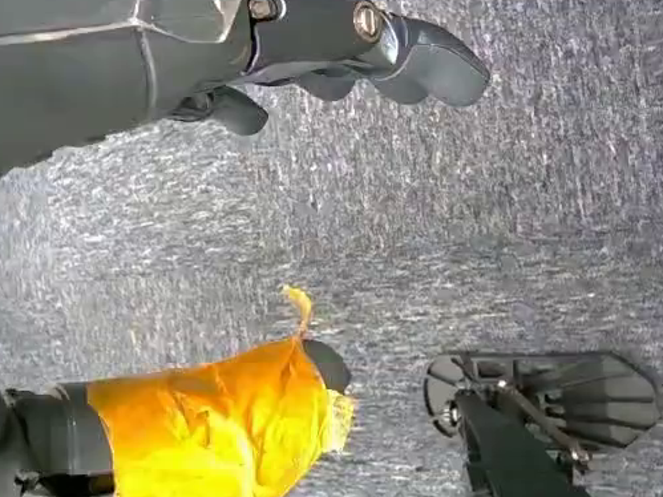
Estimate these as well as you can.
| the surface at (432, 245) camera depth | 24.5 inches. |
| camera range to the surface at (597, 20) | 20.2 inches. |
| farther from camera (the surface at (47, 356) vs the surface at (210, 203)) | The surface at (47, 356). |
